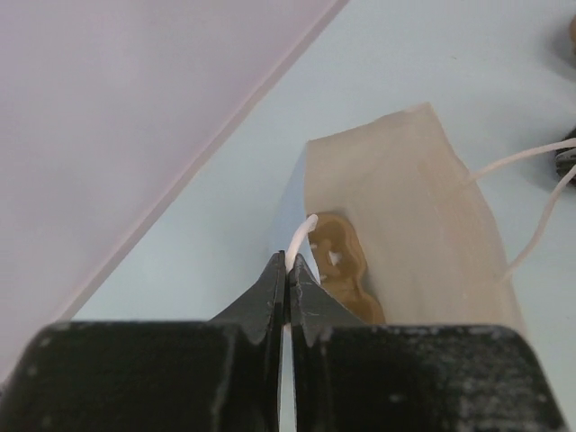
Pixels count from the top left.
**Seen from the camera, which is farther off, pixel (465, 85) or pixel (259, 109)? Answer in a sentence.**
Between pixel (465, 85) and pixel (259, 109), the object deeper in the scene is pixel (259, 109).

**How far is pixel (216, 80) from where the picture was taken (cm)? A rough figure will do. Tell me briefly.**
The camera's distance to pixel (216, 80) comes out to 58 cm.

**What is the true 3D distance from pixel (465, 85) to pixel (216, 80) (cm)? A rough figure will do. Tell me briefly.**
From pixel (465, 85) to pixel (216, 80) it is 40 cm.

